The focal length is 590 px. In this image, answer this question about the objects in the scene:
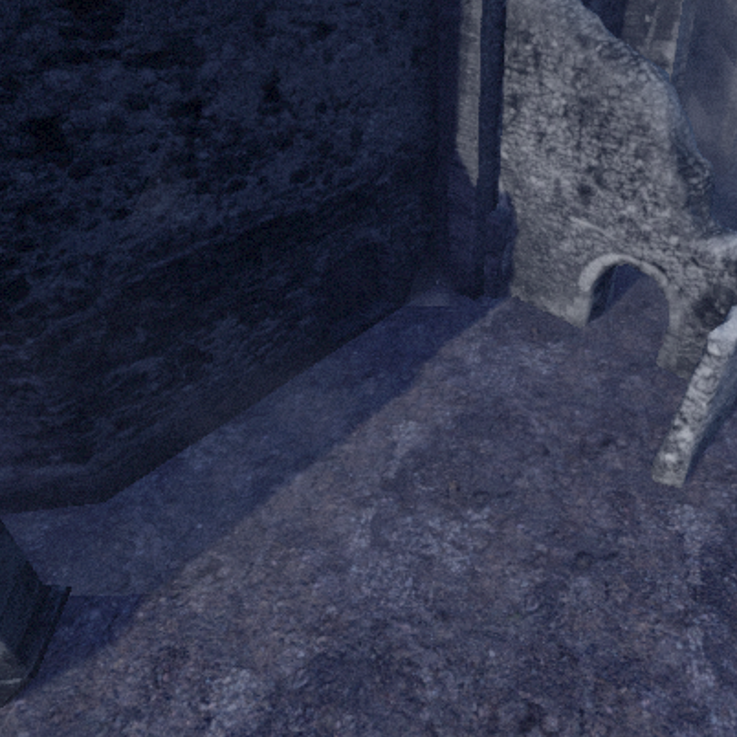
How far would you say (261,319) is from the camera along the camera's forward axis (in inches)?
300

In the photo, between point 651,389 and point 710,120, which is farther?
point 710,120

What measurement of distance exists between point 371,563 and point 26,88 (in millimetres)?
5193

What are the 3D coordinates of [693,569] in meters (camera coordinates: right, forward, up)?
(3.22, 5.64, -1.97)

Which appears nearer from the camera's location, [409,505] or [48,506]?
[409,505]

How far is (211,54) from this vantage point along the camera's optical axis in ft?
18.7

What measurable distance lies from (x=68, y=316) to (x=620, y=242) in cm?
662

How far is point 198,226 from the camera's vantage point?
6416 millimetres

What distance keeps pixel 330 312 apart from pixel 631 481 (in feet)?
16.1

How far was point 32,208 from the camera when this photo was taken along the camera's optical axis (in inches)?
208

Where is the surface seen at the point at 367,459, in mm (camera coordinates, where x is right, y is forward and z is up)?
(23, 7205, -1069)

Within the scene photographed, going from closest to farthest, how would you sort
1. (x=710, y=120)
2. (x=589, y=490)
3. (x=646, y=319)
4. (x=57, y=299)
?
(x=57, y=299), (x=589, y=490), (x=646, y=319), (x=710, y=120)

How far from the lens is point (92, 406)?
6.49 metres

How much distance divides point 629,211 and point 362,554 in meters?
5.37

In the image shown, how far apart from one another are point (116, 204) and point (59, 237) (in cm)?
58

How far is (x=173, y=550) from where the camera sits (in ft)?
21.3

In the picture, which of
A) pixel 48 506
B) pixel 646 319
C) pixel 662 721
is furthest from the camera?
pixel 646 319

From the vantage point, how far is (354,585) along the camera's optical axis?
595cm

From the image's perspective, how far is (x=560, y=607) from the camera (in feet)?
18.1

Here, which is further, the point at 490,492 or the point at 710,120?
the point at 710,120

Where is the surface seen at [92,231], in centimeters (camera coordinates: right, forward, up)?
(-255, 570, 130)

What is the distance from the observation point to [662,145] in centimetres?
651

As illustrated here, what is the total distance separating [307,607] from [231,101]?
16.7ft
